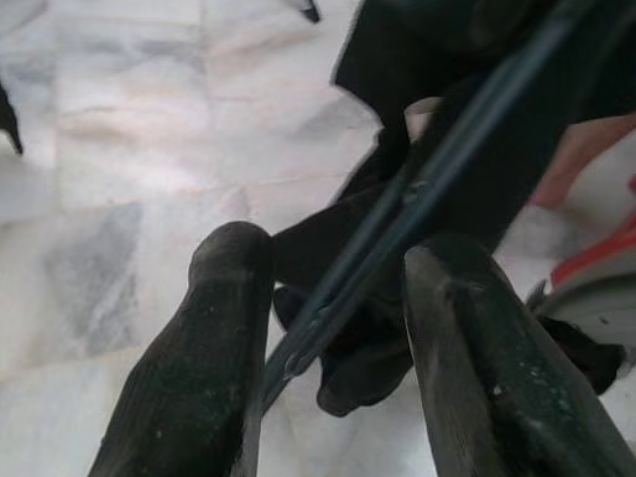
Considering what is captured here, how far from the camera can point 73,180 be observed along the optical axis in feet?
2.73

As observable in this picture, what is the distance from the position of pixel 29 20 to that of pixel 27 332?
2.077 feet

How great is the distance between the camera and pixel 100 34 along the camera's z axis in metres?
0.96

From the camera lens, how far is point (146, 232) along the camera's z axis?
0.81m

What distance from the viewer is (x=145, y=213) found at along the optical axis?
0.82 m

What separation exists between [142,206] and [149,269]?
0.381ft

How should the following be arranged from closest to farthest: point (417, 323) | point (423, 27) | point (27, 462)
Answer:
point (417, 323) < point (423, 27) < point (27, 462)

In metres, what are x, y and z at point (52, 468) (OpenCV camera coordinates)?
(-0.361, 0.313, 0.654)

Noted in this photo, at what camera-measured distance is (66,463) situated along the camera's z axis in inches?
25.91

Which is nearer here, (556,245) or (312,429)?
(312,429)

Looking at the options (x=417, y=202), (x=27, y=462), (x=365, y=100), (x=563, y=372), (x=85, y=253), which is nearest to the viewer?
(x=563, y=372)

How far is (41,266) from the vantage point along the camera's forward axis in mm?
764

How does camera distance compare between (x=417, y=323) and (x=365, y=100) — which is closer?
(x=417, y=323)

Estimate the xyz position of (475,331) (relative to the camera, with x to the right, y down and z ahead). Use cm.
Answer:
(2.2, 1.3, 6.8)

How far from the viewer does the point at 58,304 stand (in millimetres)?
743

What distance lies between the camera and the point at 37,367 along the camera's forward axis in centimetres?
70.2

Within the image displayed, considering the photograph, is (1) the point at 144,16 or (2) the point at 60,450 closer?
(2) the point at 60,450

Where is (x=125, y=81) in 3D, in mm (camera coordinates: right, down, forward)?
(-365, -298, 920)

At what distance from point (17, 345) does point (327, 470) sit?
487 mm

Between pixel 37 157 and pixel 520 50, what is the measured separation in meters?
0.89

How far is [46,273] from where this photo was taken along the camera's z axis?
0.76 meters

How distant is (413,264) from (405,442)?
68.8 cm

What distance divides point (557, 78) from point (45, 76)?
99.8 cm
